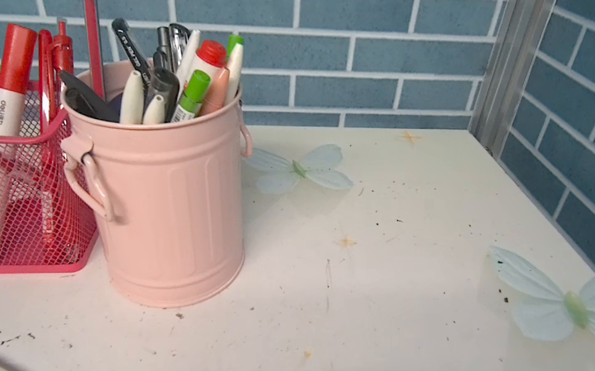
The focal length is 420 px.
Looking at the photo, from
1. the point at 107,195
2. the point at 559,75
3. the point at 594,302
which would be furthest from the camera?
the point at 559,75

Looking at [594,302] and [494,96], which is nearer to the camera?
[594,302]

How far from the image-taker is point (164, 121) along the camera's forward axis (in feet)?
0.673

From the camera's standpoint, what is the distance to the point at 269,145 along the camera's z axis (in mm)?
434

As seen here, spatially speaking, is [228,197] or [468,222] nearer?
[228,197]

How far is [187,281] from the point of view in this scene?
9.93 inches

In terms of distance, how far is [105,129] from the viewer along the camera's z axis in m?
0.199

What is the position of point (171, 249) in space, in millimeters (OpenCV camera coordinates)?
(-73, 35, 237)

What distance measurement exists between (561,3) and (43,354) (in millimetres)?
523

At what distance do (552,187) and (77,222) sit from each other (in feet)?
1.438

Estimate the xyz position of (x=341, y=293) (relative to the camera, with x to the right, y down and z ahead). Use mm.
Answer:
(30, 70, 282)

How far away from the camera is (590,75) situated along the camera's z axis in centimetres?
39.0

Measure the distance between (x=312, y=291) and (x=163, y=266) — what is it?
0.325 feet

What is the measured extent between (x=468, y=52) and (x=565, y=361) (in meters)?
0.338

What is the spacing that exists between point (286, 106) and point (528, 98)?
270mm

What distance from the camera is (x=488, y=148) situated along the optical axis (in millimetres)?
518

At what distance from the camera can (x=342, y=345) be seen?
0.247 m

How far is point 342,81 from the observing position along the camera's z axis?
0.487 metres

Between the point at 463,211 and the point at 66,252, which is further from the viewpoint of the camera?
the point at 463,211

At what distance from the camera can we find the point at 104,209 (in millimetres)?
218

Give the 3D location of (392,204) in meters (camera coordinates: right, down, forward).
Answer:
(0.085, 0.017, 0.371)

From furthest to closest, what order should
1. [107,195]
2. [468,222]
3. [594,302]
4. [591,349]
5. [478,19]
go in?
[478,19]
[468,222]
[594,302]
[591,349]
[107,195]

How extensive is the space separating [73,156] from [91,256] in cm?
10.7
